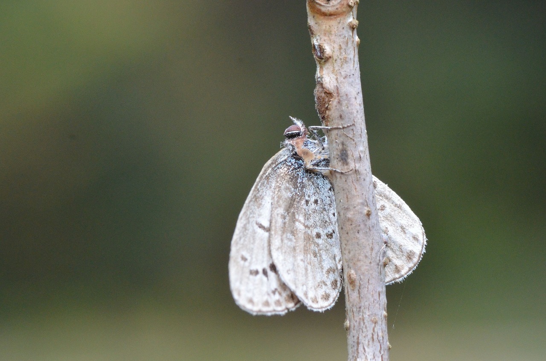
Depth estimate for the butterfly @ (307, 232), please. I need it in cm. 5.2 centimeters.
depth of the spot at pixel (347, 220)
I need it in cm. 4.4 centimeters.
Tell me the distance between the spot at pixel (339, 93) and the spot at pixel (312, 235). I need it in cm. 1.3 centimeters.
how about the spot at pixel (339, 93), is it farther than 2 centimeters from the camera
Write 1 for yes and 0 for no. 1
Compute the depth of the spot at pixel (312, 235) in camera coordinates. I need it in cm. 5.2 centimeters.
